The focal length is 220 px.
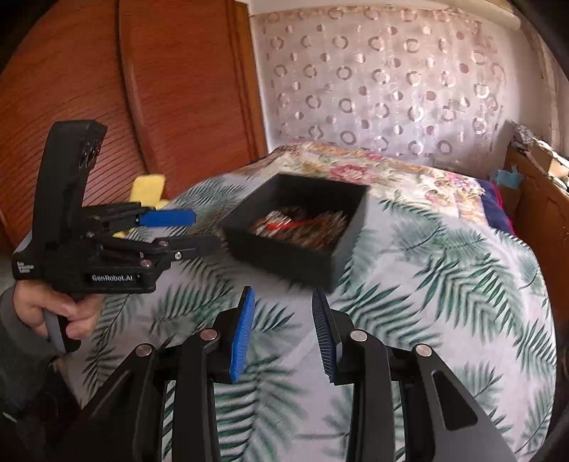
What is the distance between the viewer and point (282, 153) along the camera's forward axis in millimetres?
1268

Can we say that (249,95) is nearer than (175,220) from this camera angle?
No

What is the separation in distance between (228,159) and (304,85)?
1.24 meters

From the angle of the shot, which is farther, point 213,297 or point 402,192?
point 402,192

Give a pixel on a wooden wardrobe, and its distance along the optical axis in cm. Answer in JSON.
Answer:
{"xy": [142, 89], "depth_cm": 59.7}

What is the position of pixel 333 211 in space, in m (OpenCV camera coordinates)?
(0.065, -0.037, 0.275)

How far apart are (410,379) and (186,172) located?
3.664 ft

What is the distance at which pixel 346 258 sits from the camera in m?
0.21

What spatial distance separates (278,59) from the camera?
161.1 cm

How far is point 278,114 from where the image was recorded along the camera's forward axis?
2035 mm

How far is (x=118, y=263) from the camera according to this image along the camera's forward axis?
0.10m

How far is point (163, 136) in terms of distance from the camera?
2.581ft

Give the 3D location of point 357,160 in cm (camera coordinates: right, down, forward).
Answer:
(44.3, -47.1, 119.4)

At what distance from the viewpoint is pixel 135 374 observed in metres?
0.05

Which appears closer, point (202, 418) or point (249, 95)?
point (202, 418)

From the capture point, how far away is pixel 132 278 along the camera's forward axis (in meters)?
0.10

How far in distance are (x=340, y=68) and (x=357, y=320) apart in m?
2.08

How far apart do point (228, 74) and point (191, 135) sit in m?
0.45
